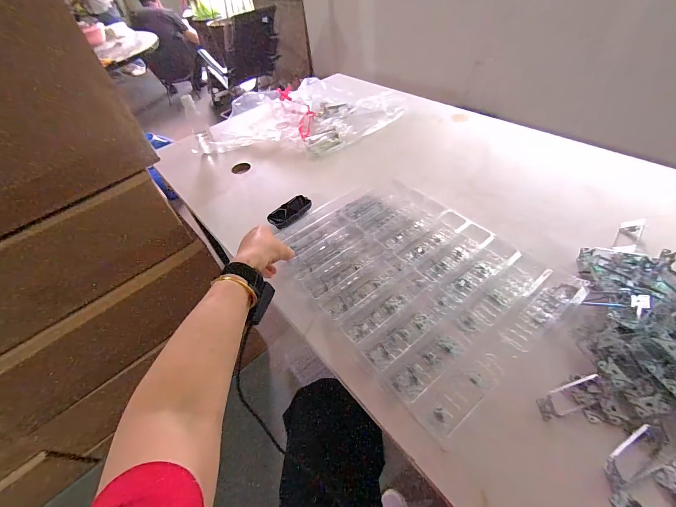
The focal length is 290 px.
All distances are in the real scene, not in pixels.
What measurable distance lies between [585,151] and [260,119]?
99.4 centimetres

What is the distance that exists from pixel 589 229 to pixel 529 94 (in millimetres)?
1411

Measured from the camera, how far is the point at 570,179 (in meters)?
0.715

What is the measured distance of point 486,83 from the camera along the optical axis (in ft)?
5.711

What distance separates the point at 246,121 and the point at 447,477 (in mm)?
1092

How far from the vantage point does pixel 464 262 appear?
0.534m

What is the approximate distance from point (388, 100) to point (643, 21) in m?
1.066

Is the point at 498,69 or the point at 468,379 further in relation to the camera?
the point at 498,69

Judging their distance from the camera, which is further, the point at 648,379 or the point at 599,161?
the point at 599,161

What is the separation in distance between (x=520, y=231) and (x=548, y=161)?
30.2 centimetres

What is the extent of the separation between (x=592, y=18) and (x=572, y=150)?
39.10 inches

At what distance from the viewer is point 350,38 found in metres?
2.125

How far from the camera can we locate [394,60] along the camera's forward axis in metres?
2.064

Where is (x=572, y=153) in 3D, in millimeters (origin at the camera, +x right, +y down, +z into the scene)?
(625, -269, 785)

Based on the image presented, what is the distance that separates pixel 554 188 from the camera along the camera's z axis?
2.322 feet

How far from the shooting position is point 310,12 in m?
2.164

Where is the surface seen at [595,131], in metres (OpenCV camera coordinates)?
(1.320, -0.631, 1.511)

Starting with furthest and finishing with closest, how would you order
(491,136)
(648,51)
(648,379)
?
(648,51), (491,136), (648,379)

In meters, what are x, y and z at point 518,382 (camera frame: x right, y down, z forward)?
(0.246, 0.177, 0.403)

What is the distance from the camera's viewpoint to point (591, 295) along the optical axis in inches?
19.24

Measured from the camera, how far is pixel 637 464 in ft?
1.148

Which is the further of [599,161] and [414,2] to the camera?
[414,2]

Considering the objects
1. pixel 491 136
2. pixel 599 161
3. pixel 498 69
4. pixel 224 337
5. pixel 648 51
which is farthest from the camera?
pixel 498 69
